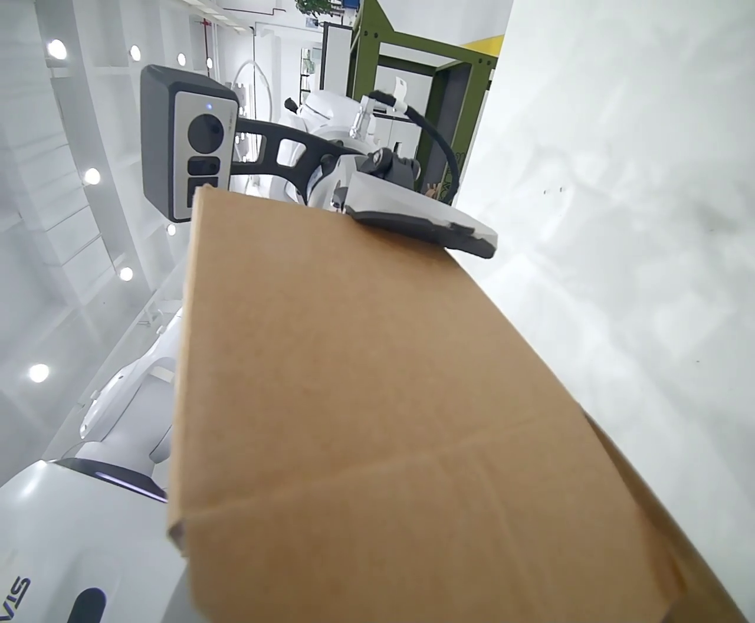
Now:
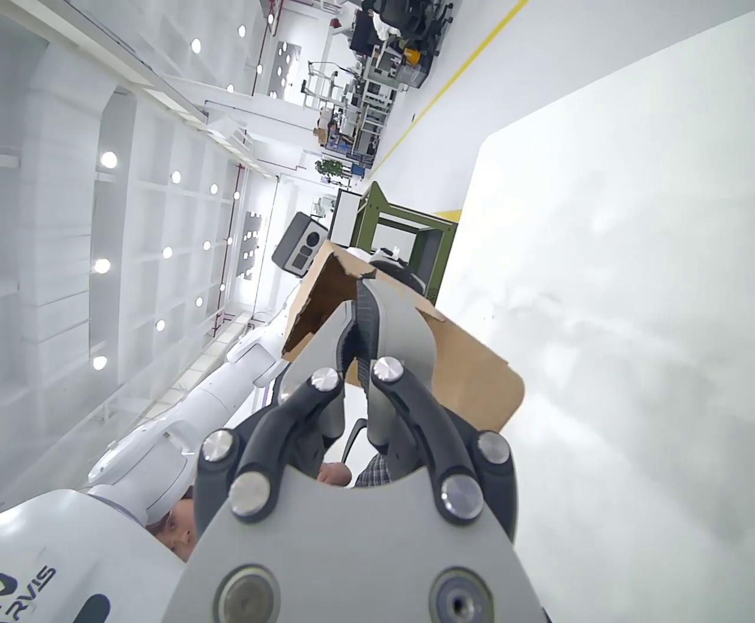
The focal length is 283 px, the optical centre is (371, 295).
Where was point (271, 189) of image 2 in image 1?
[248, 47]
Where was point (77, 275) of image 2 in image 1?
[71, 191]
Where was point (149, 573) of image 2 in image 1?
[144, 550]
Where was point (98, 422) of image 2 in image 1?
[145, 326]
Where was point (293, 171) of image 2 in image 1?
[270, 17]
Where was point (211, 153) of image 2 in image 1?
[167, 13]
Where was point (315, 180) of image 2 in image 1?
[299, 25]
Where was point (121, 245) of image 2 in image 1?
[102, 148]
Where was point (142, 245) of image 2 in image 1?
[124, 145]
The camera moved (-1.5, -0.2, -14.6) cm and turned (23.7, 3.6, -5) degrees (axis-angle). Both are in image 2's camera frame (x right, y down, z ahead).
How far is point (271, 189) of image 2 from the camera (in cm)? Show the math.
Same point in image 1: (248, 47)
Lens distortion: too large to triangulate
Depth by eye ≈ 588.8 cm
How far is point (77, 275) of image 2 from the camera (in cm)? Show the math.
Same point in image 1: (71, 191)
Lens distortion: too large to triangulate
Depth by eye ≈ 324.7 cm
